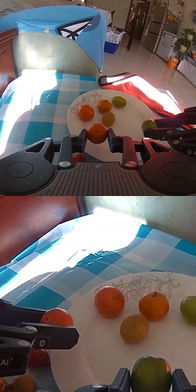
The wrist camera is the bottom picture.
The range from the camera to the green fruit at x=151, y=381 is 13.0 centimeters.
The range from the camera to the point at x=165, y=367 is 13.3 centimeters.
The range from the camera to the point at x=105, y=371 is 22.5 centimeters.
The range from the camera to the point at x=75, y=233 is 46.7 centimeters.
The range from the camera to the point at x=31, y=274 is 39.0 centimeters.
The range from the camera to the point at x=167, y=300 is 27.7 centimeters.
